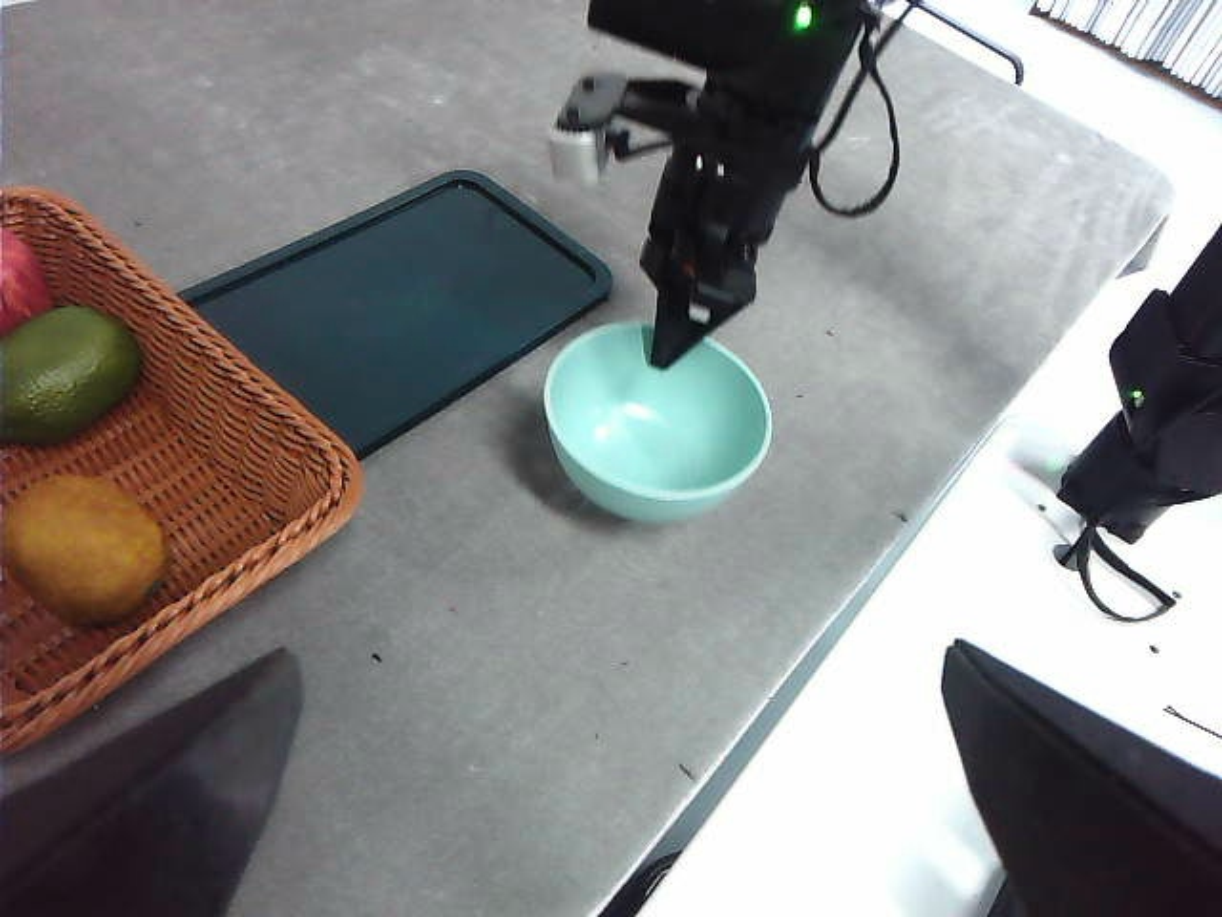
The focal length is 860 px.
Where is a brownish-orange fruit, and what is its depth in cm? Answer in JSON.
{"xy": [81, 547], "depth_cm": 36.8}
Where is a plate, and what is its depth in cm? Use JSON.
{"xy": [400, 297], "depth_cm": 56.7}
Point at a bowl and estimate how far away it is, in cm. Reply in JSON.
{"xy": [659, 425], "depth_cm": 51.7}
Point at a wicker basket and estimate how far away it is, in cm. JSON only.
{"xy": [268, 480], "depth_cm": 43.6}
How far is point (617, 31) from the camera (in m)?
0.361
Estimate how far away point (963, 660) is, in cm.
11.5
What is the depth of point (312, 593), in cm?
43.3
